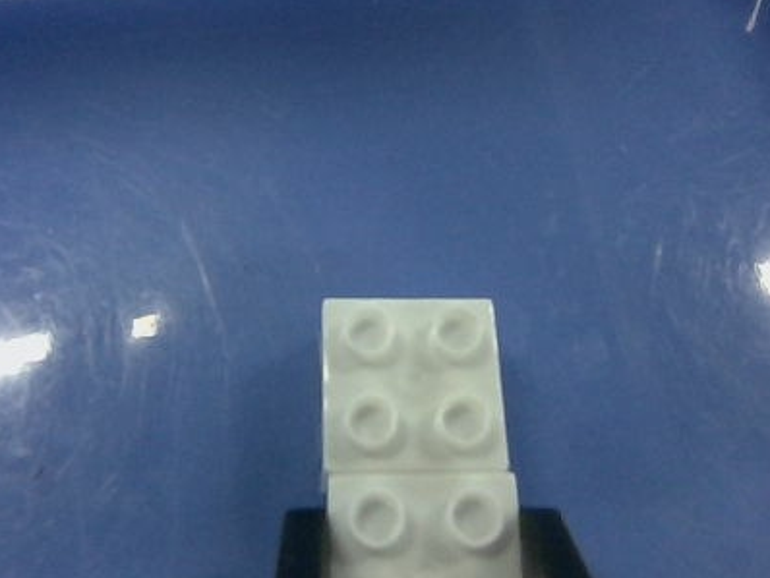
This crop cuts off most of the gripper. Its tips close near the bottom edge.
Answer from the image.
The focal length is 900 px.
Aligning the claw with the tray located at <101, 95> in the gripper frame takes 7.0cm to the left and 8.5cm up.
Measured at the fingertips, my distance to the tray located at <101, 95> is 12.4cm.
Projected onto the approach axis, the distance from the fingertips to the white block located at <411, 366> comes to 0.5cm.
